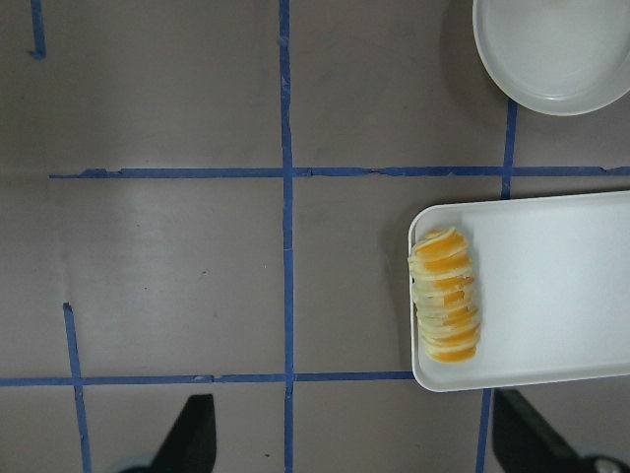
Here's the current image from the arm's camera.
the plate at (x=549, y=256) in-plane end effector correction	24.4 centimetres right, then 0.1 centimetres up
the plate at (x=549, y=256) depth along approach from the fingertips	35.3 centimetres
